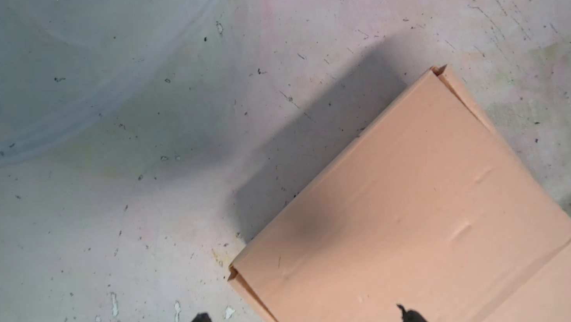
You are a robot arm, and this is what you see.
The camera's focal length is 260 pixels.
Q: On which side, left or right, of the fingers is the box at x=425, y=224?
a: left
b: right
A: b
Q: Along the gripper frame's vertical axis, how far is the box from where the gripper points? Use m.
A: Up 0.006 meters
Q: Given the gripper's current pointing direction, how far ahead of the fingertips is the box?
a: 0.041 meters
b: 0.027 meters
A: a
